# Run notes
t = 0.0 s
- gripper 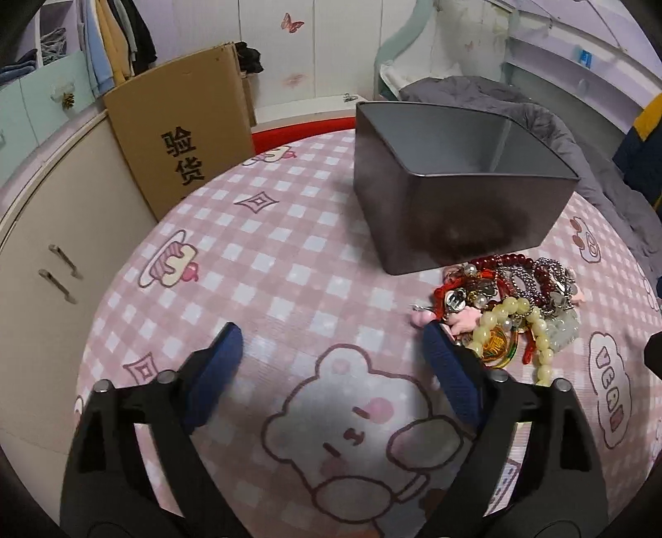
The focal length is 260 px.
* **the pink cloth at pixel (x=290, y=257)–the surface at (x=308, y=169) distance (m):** 0.095
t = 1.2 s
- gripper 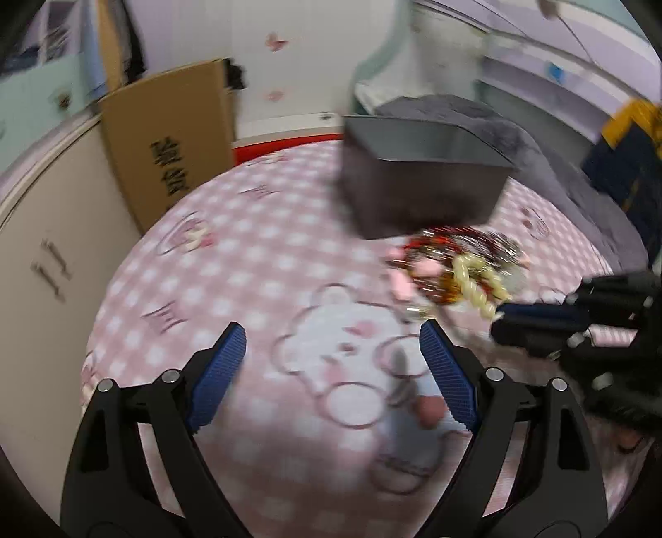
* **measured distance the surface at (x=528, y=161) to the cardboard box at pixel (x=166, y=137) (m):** 1.266
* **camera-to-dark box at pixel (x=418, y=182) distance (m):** 0.163
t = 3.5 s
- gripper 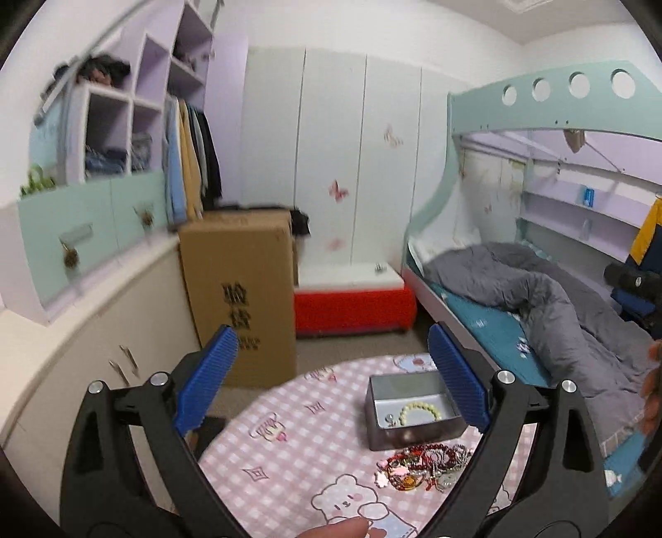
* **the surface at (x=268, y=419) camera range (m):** 0.310
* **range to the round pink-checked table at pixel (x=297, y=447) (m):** 0.269
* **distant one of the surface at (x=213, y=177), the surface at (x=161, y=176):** surface at (x=213, y=177)
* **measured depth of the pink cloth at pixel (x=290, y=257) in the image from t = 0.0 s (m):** 0.152
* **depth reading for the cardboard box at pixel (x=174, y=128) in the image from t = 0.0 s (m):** 0.609
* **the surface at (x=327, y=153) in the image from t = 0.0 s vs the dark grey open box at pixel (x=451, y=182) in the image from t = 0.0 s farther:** surface at (x=327, y=153) in the image from t = 0.0 s
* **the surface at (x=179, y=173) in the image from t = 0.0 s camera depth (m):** 0.731
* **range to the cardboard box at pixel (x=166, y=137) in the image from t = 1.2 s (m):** 0.631
